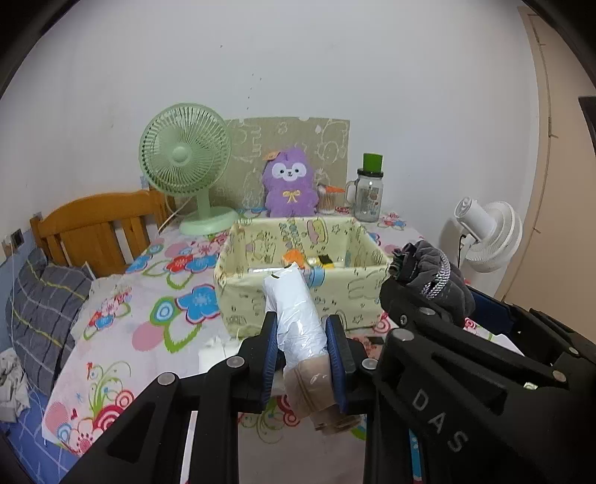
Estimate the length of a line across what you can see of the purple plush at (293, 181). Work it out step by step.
Physical size: about 13.5 cm
Endpoints: (263, 185), (313, 180)
Size in the image = sqrt((313 - 263)^2 + (185 - 180)^2) = 50 px
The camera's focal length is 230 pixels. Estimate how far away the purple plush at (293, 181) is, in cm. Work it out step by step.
Distance from the camera = focal length * physical size / size in the image = 230 * 13.5 / 50 = 62.1 cm
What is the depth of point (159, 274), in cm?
39.0
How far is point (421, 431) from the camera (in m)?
0.040
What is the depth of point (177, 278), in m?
0.379
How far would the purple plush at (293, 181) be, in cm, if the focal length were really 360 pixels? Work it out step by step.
Distance from the camera = focal length * physical size / size in the image = 360 * 13.5 / 50 = 97.2 cm
